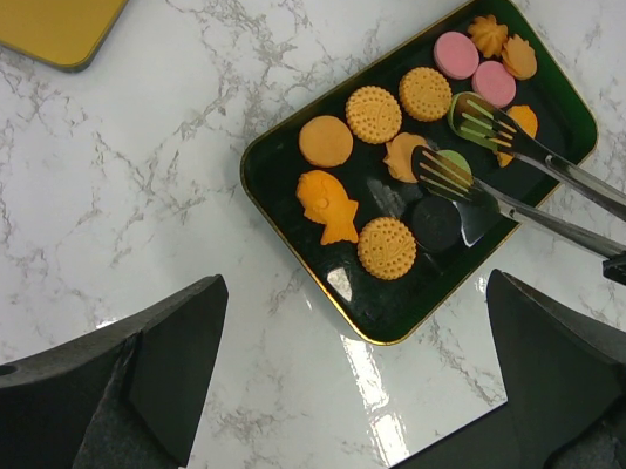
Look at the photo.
If the robot was trying to centre the black round cookie at (x=435, y=219), did its aim overshoot to the left?
Yes.
Would shifting the gripper slightly leftward, as seen by the camera, bring it nearer to the black round cookie at (x=435, y=219)?
No.
